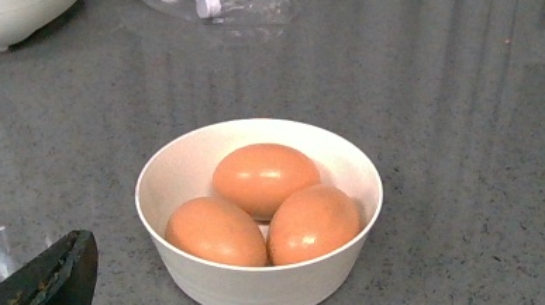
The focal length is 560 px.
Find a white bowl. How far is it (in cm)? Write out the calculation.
Pixel: (176, 176)
Endpoints: (150, 160), (354, 262)
Apparent size = √((354 - 150)² + (262 - 160)²) = 228 px
Actual size ≈ 11.3 cm
Depth = focal length × actual size / apparent size = 560 × 11.3 / 228 = 27.8 cm
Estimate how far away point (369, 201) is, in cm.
27.8
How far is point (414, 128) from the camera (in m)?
0.41
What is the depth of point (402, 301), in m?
0.27
